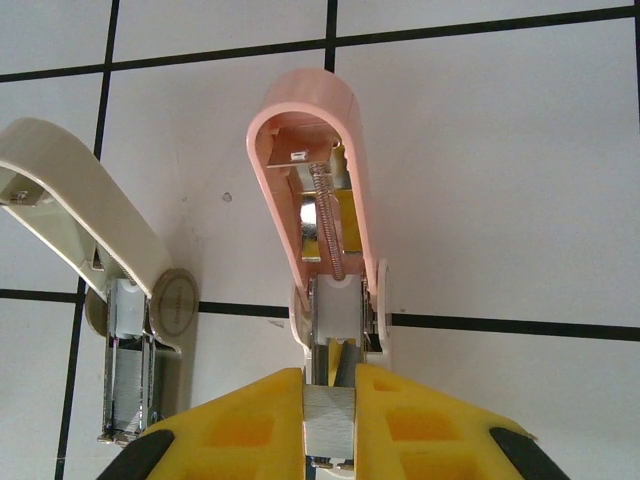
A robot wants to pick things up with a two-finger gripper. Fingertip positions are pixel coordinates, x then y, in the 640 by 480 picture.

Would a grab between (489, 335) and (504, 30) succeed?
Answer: No

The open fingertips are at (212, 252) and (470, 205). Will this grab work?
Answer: Yes

